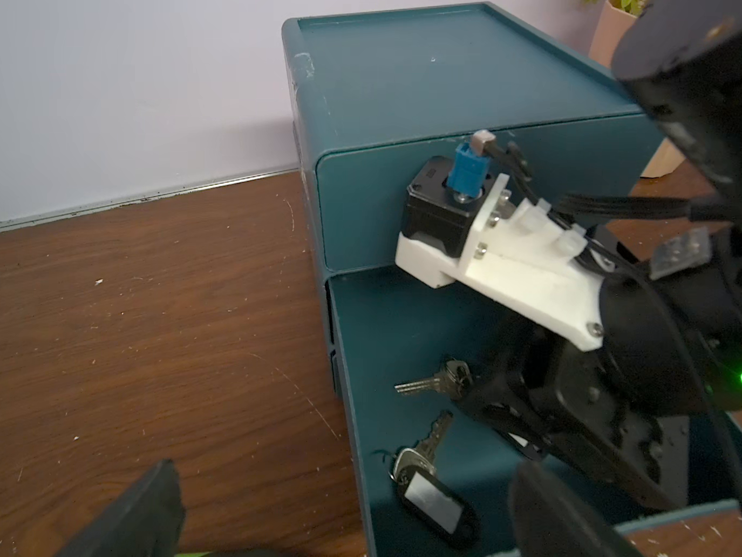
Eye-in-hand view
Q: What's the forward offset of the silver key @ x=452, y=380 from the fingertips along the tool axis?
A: 4.8 inches
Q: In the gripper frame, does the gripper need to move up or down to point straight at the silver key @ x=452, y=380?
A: down
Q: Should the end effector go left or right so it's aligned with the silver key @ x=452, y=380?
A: right
